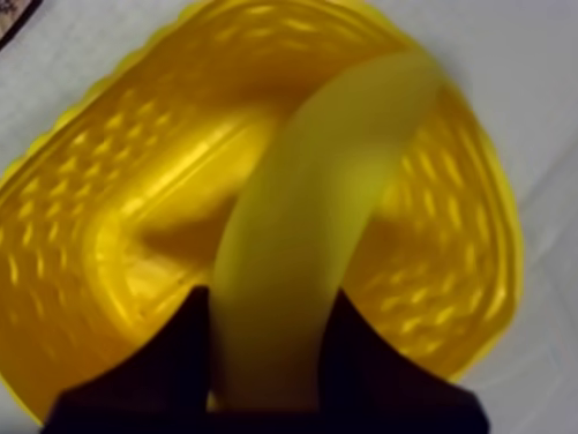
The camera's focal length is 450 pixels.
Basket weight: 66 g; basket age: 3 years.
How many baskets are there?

Just one.

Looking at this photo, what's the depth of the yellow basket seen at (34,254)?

19.0 centimeters

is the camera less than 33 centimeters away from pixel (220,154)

yes

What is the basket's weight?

66 g.

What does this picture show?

A blurry close-up shows a long, curved yellow object that looks like a banana, held at a dark gripper over a yellow basket.

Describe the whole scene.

A yellow basket with textured sides sits on a pale, whitish surface. Above it is a curved yellow object resembling a banana, with the dark gripper at the bottom of the view. A small patterned, dark-edged item is partly visible in the top left corner.

